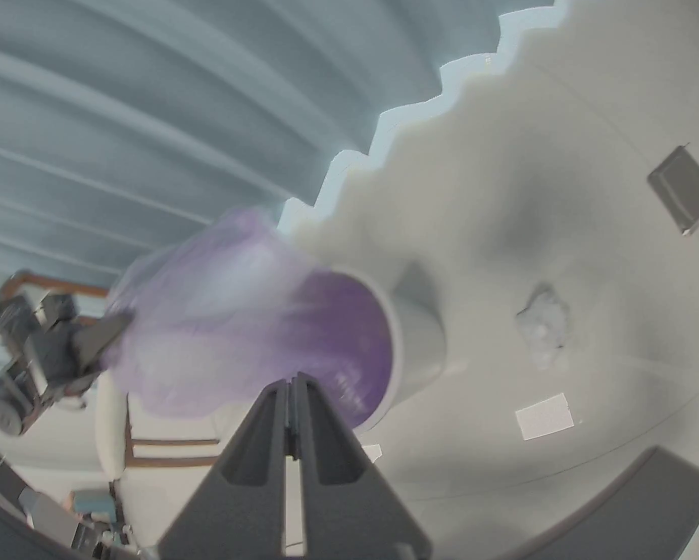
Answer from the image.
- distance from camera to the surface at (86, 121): 299 millimetres
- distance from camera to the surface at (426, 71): 451 millimetres
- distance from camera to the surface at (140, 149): 413 millimetres
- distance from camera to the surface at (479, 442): 394 millimetres
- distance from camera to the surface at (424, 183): 544 millimetres
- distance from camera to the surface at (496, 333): 421 millimetres
